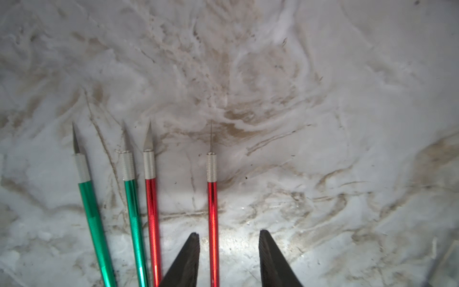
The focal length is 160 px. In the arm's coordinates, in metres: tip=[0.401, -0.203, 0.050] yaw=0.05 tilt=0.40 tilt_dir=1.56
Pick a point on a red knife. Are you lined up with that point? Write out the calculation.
Red knife: pixel (213, 198)
Spot straight below the gripper: (226, 211)
Error right in the image: about -0.009 m
Error up in the image: about 0.010 m
Image right, in the arm's axes = (cos(yaw), sin(yaw)) = (cos(0.05), sin(0.05)) = (0.999, 0.050)
Image up, in the arm's axes = (-sin(yaw), cos(yaw)) = (-0.050, 0.999)
Move = error right * image right + error up * image up = -0.009 * (0.999, 0.050) + 0.010 * (-0.050, 0.999) = (-0.009, 0.010) m
Target = tip + move = (0.401, -0.203) + (-0.009, 0.010) = (0.392, -0.193) m
Length of the move = sqrt((-0.009)^2 + 0.010^2) = 0.013 m
Lined up (within 0.02 m)? 0.013 < 0.02, so yes
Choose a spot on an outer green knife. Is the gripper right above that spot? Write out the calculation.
Outer green knife: pixel (90, 211)
Spot straight below the gripper: (226, 211)
Error right in the image: about -0.107 m
Error up in the image: about 0.003 m
Image right, in the arm's axes = (cos(yaw), sin(yaw)) = (cos(0.05), sin(0.05)) = (0.999, 0.050)
Image up, in the arm's axes = (-sin(yaw), cos(yaw)) = (-0.050, 0.999)
Move = error right * image right + error up * image up = -0.107 * (0.999, 0.050) + 0.003 * (-0.050, 0.999) = (-0.107, -0.002) m
Target = tip + move = (0.401, -0.203) + (-0.107, -0.002) = (0.294, -0.205) m
Length of the move = sqrt((-0.107)^2 + (-0.002)^2) = 0.107 m
Lined up (within 0.02 m)? 0.107 >= 0.02, so no
